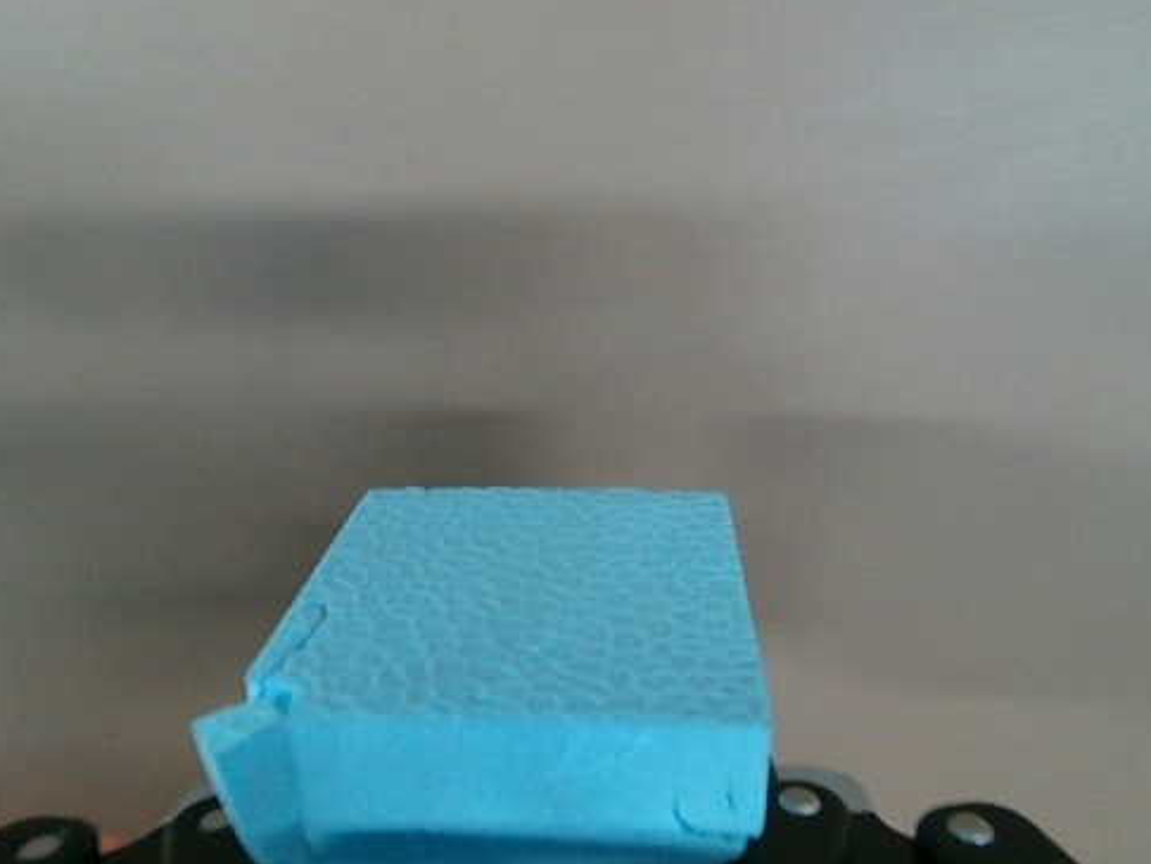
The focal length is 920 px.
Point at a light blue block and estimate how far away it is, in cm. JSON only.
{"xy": [504, 663], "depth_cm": 10.3}
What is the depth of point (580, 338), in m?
0.243
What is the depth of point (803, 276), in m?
0.232
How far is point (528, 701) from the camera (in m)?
0.096
